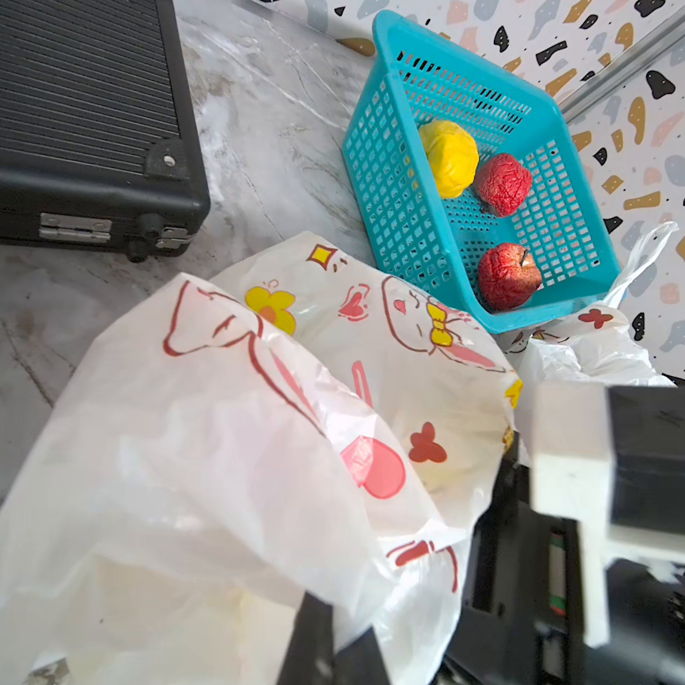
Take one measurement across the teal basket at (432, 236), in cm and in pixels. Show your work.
True span ~ 25.3 cm
Opposite edges: (405, 19), (523, 327)
Span in pixels = sqrt((523 - 405)**2 + (327 - 19)**2) = 330 px
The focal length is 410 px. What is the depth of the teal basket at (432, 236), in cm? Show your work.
Depth = focal length * true span / span in pixels = 410 * 25.3 / 330 = 31.4 cm
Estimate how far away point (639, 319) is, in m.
0.679
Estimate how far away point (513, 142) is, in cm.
54.7
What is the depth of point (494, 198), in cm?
51.4
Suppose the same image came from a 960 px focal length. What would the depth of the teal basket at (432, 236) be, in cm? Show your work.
Depth = focal length * true span / span in pixels = 960 * 25.3 / 330 = 73.6 cm
